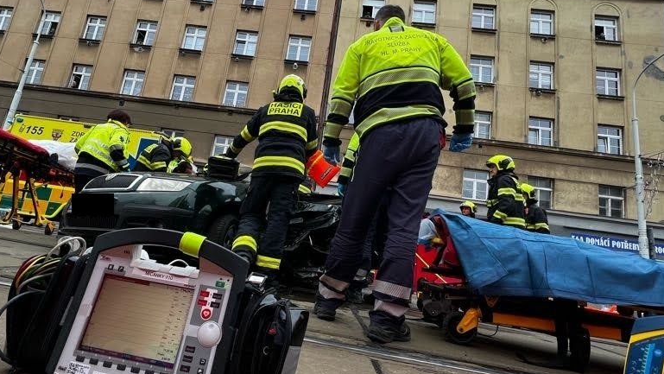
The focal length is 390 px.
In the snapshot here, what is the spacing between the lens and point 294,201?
332 cm

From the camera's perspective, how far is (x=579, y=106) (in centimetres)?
1796

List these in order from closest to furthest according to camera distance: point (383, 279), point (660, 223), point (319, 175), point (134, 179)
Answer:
point (383, 279)
point (134, 179)
point (319, 175)
point (660, 223)

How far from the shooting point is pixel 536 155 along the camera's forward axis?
17230 mm

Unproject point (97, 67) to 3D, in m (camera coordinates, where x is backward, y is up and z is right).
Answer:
(-18.57, 5.74, -11.35)

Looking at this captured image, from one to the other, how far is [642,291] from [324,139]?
2.26 meters

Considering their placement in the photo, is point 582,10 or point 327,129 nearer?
point 327,129

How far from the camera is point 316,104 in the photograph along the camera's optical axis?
719 inches

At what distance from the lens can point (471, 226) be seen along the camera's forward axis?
2831 millimetres

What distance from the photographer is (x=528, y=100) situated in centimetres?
1800

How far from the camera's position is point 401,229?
2334 mm

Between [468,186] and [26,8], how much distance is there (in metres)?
23.5

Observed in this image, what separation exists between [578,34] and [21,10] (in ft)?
89.9

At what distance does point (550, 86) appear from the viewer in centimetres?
1840

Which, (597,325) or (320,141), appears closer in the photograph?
(597,325)

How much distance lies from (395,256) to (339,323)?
732 millimetres

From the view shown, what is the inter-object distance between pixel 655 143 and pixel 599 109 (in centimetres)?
259

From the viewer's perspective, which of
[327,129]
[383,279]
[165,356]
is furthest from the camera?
[327,129]

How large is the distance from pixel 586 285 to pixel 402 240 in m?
1.29

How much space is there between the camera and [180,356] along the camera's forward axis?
92cm

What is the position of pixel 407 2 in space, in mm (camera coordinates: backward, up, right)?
(-19826, 9025, 3628)

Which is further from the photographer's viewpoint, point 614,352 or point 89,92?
point 89,92

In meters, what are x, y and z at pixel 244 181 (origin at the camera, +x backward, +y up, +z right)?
(-4.11, 0.05, -0.92)
